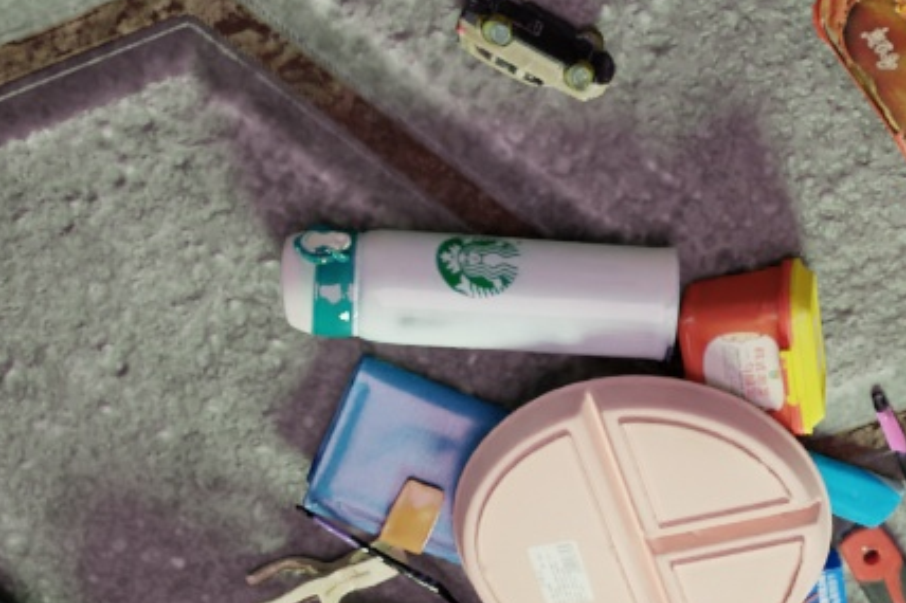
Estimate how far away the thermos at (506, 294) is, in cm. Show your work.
Edge pixels: (281, 282), (679, 304)
True size across the view ≈ 22.9 cm
Size in pixels = √((679 − 281)² + (304 − 282)²) = 399 px
Focal length ≈ 1940 px
Distance from the camera = focal length × true size / size in pixels = 1940 × 22.9 / 399 = 111.3 cm
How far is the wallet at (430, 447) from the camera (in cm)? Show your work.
Edge pixels: (429, 378), (369, 537)
True size across the view ≈ 10.4 cm
Size in pixels = √((429 − 369)² + (537 − 378)²) = 170 px
Distance from the camera = focal length × true size / size in pixels = 1940 × 10.4 / 170 = 118.7 cm
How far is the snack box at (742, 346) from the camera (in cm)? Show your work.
Edge pixels: (794, 256), (794, 434)
True size across the view ≈ 10.4 cm
Size in pixels = 434 − 256 = 178 px
Distance from the camera = focal length × true size / size in pixels = 1940 × 10.4 / 178 = 113.3 cm
